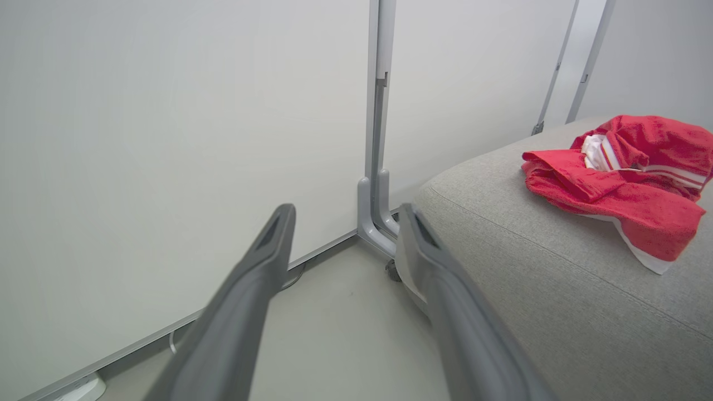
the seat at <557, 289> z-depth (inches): 13.0
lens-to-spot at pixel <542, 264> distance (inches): 13.6
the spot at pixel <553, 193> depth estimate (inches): 14.6
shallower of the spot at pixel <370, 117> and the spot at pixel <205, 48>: spot at pixel <205, 48>
